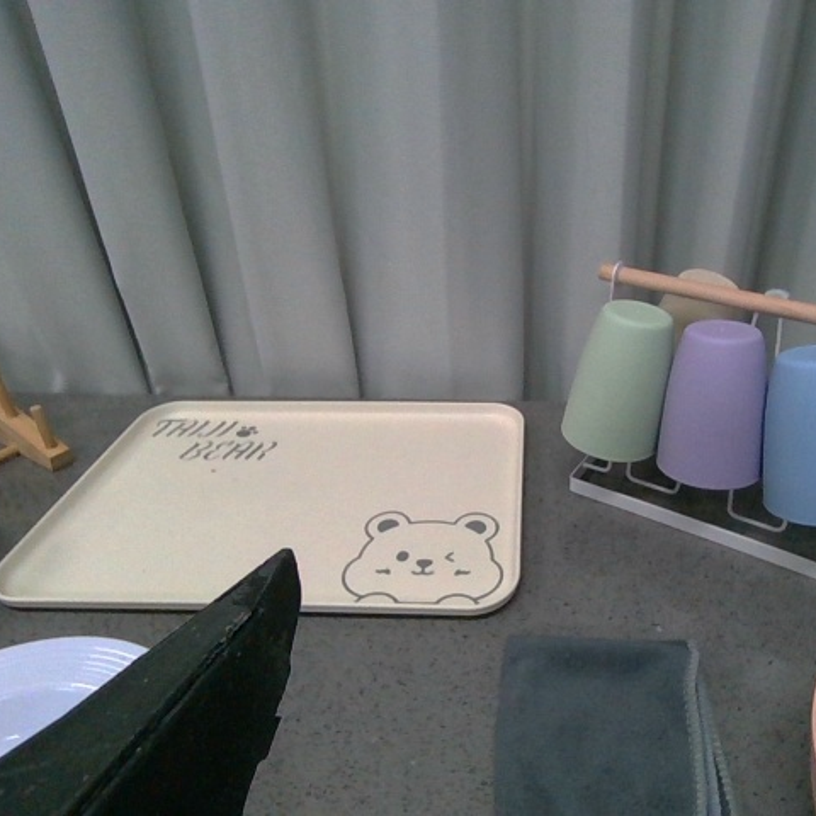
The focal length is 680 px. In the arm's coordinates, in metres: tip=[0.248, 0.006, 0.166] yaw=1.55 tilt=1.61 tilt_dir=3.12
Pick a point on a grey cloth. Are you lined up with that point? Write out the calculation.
Grey cloth: pixel (602, 723)
Spot straight below the gripper: below the image
Offset right in the image ≈ 0.036 m
Offset up in the image ≈ 0.173 m
Image right, in the arm's axes = (cos(yaw), sin(yaw)) = (cos(1.55), sin(1.55)) = (0.021, 1.000)
Image up, in the arm's axes = (-sin(yaw), cos(yaw)) = (-1.000, 0.021)
Move = offset right * image right + offset up * image up = 0.036 * (0.021, 1.000) + 0.173 * (-1.000, 0.021) = (-0.172, 0.040) m
Target = tip + move = (0.248, 0.006) + (-0.172, 0.040) = (0.076, 0.046) m
Distance to move = sqrt((-0.172)^2 + 0.040^2) = 0.177 m
Lined up (within 0.02 m)? 0.177 >= 0.02, so no
